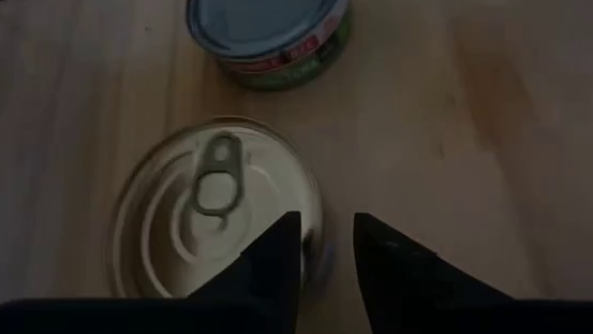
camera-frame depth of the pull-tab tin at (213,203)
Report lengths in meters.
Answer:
about 0.131 m
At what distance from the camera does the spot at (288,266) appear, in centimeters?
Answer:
about 7.2 cm
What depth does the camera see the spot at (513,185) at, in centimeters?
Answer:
about 13.7 cm
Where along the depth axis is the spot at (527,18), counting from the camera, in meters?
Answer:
about 0.157 m
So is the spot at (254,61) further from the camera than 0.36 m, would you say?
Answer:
no
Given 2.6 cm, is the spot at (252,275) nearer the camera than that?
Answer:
no
